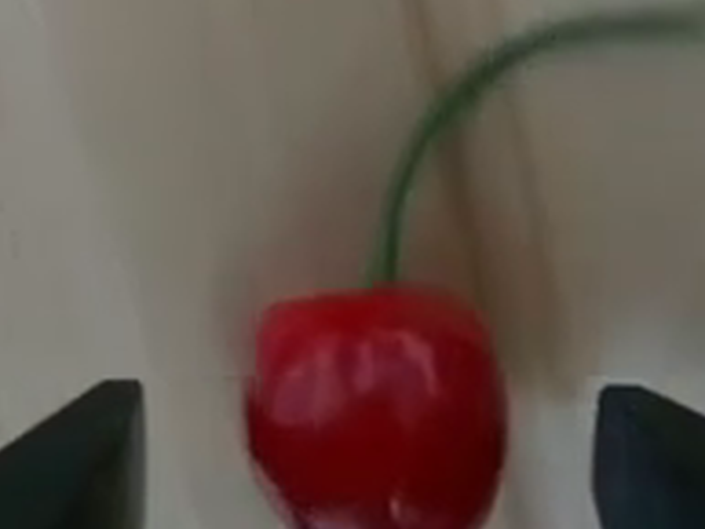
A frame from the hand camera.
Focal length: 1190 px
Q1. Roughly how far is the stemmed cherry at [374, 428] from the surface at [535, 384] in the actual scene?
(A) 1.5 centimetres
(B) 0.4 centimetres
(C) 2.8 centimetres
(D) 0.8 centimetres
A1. C

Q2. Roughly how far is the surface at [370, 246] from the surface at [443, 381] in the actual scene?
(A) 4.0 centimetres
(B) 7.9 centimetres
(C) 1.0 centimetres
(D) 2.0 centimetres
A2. D

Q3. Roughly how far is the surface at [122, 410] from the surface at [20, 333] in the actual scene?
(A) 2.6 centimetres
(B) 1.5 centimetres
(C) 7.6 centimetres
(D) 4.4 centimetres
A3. A

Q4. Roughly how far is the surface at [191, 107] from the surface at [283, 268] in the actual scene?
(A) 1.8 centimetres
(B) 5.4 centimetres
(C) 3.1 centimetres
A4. A

